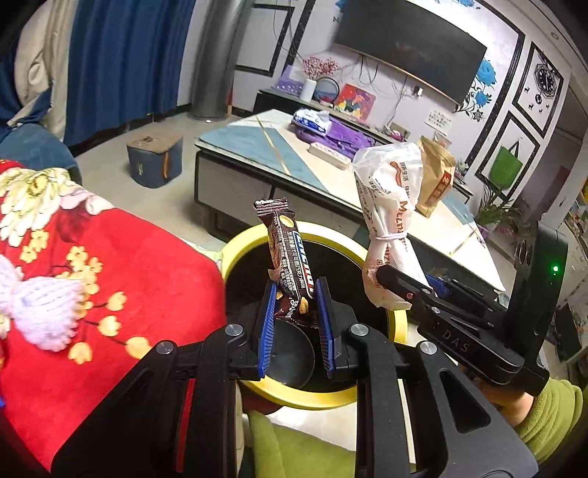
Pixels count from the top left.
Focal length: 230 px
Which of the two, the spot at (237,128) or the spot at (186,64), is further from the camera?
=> spot at (186,64)
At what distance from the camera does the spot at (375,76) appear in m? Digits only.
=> 1.53
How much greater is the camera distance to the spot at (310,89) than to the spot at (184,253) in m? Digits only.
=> 1.42
